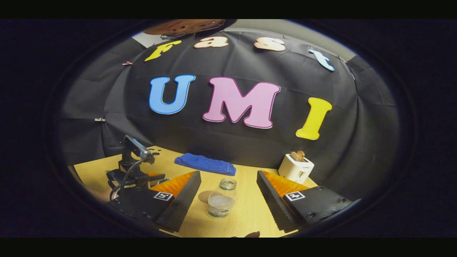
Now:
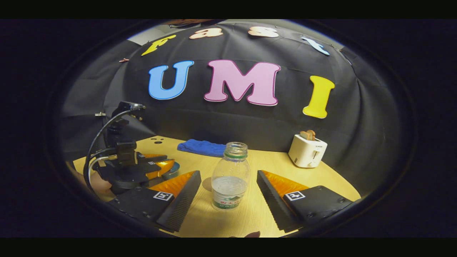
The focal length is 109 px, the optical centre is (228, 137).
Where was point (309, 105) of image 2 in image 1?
[302, 128]
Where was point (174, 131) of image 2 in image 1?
[171, 143]
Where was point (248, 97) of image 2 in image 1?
[245, 120]
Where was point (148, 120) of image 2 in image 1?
[147, 131]
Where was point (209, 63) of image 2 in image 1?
[210, 79]
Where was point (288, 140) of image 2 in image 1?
[279, 159]
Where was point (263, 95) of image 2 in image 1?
[259, 118]
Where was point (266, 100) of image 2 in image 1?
[262, 122]
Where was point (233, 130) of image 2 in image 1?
[228, 148]
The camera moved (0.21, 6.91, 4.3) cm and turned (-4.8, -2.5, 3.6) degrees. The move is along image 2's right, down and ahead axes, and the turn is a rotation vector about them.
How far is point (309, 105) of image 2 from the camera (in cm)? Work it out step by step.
Match in image 1: (302, 128)
Lens distortion: too large to triangulate
Depth by eye ~ 45.9 cm
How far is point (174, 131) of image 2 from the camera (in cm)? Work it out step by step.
Match in image 1: (171, 143)
Lens distortion: too large to triangulate
Depth by eye ~ 68.6 cm
